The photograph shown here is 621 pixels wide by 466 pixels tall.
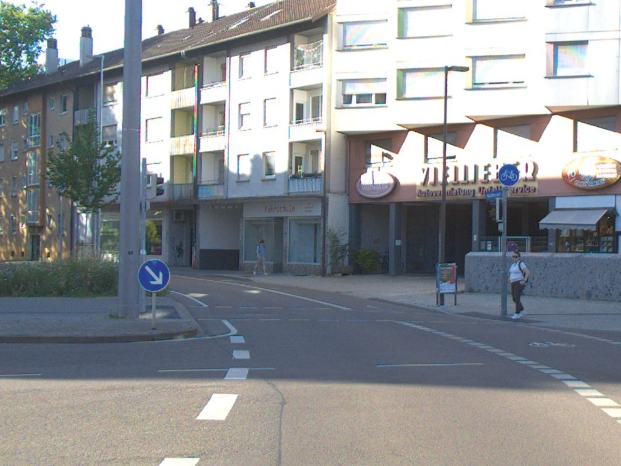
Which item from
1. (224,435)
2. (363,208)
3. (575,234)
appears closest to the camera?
(224,435)

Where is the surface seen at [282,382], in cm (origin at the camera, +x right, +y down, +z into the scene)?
(-34, 175, 1225)

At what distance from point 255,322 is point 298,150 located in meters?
29.0

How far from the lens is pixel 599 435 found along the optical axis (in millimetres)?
8515

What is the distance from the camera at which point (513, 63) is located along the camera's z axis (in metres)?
42.0

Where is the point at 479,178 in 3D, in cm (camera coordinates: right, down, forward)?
(768, -237, 4451)

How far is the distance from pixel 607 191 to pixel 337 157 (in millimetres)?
16742

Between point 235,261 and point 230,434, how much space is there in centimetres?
5387

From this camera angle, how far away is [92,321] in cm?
2480

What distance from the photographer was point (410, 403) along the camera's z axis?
10.3 meters

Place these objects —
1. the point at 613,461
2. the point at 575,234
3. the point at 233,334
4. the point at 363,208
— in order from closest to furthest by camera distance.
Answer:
the point at 613,461 → the point at 233,334 → the point at 575,234 → the point at 363,208

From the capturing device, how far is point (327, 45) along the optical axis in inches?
2031

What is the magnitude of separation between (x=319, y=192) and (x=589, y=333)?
2959cm

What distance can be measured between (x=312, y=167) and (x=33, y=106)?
33.8m

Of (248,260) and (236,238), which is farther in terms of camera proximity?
(236,238)

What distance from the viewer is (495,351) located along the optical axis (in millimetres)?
17547

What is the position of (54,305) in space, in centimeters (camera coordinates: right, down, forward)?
(-736, 198, 2955)

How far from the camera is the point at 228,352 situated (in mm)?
17340

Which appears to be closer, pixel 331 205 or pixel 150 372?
pixel 150 372

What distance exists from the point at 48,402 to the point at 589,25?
33148 mm

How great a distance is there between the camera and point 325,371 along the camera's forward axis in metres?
13.8

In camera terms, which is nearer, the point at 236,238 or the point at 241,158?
the point at 241,158

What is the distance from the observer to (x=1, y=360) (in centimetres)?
1592
